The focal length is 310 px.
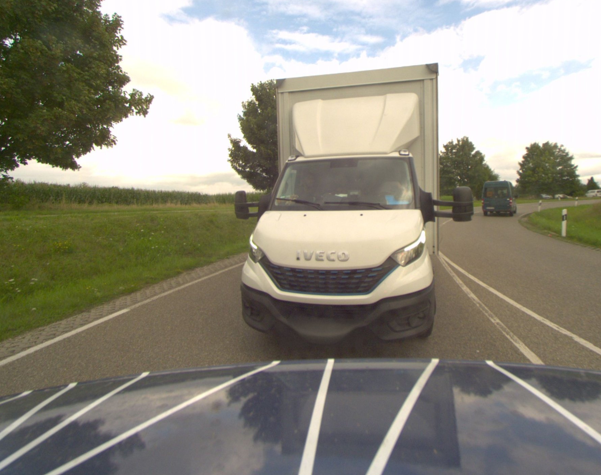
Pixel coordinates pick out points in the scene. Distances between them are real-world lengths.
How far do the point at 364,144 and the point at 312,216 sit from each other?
1441 millimetres

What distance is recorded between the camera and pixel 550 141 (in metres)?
50.2

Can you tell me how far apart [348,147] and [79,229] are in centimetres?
785

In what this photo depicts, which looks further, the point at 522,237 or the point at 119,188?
the point at 119,188

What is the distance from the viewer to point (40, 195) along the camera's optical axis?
75.7ft

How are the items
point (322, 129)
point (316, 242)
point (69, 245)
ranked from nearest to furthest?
point (316, 242)
point (322, 129)
point (69, 245)

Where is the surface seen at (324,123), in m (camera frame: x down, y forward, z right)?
(-1.66, 4.34, 0.38)

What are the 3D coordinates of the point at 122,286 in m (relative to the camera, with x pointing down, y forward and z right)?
(0.92, 6.61, -3.42)

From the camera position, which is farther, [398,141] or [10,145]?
[10,145]

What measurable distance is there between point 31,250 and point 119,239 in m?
1.92

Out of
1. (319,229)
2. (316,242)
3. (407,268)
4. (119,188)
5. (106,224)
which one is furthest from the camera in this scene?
(119,188)

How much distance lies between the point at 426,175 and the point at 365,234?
6.66ft

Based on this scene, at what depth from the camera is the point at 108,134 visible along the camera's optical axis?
43.1ft

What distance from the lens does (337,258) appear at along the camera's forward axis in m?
2.77

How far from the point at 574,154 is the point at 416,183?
68.8m

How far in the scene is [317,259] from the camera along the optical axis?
2.81 metres

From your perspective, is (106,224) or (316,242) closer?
(316,242)

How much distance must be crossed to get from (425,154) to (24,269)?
26.0 ft

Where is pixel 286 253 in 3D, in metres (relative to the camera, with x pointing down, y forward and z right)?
(0.14, 2.95, -0.10)

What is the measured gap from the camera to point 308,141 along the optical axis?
4.26 metres

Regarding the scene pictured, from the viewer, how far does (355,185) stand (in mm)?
4634

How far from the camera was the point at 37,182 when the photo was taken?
24.2m

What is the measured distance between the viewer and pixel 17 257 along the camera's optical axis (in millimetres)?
6939
